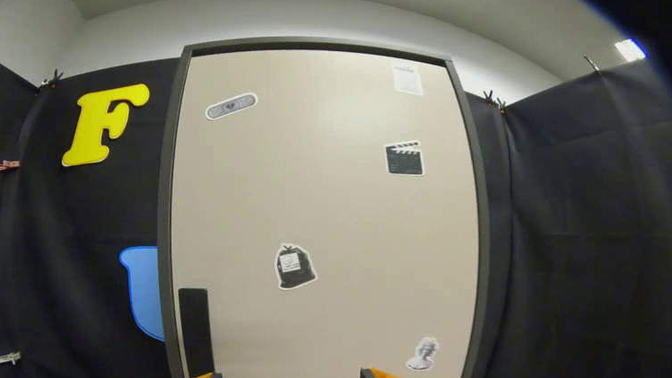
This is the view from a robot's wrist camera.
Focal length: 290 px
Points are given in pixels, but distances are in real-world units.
range pixel column 117, row 82 to pixel column 386, row 177: 94.1 cm
pixel column 339, row 156-to-pixel column 88, row 153 depth gap: 35.4 cm
pixel column 386, row 177 depth value: 28.3 cm
